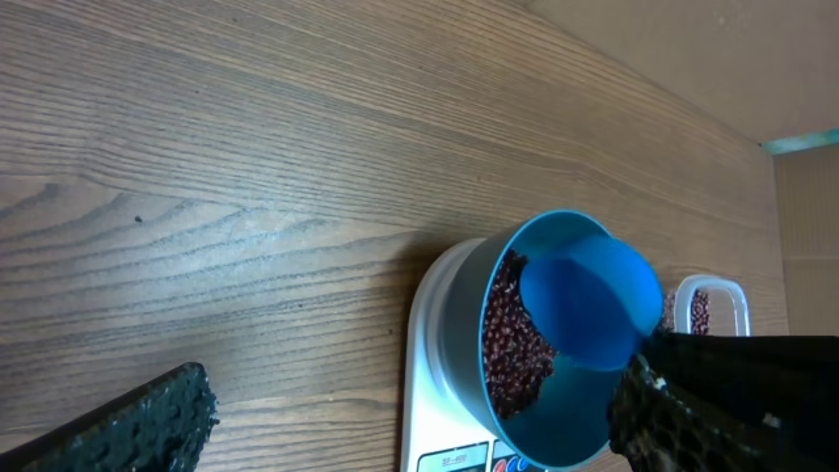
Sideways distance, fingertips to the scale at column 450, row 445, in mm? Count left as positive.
-22
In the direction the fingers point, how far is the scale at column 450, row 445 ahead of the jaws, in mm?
144
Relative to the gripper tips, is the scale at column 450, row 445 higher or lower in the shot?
lower
